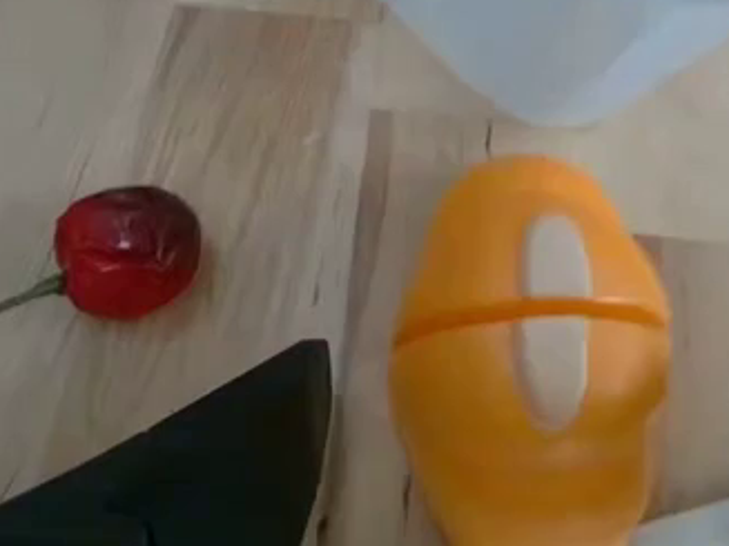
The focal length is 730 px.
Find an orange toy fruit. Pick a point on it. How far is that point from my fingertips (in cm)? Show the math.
Where the fingertips would meet: pixel (544, 368), depth ~ 10.9 cm
Orange toy fruit: pixel (531, 335), depth ~ 9.7 cm
Ahead = object depth - fingertip depth = 9.7 - 10.9 = -1.2 cm
Right of the fingertips ~ -0.3 cm
Down from the fingertips ~ -0.6 cm
Distance = sqrt(ahead**2 + right**2 + down**2) = sqrt((-1.2)**2 + (-0.3)**2 + (-0.6)**2) = 1.4 cm
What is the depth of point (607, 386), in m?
0.096
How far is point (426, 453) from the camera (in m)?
0.103
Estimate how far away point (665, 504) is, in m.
0.123
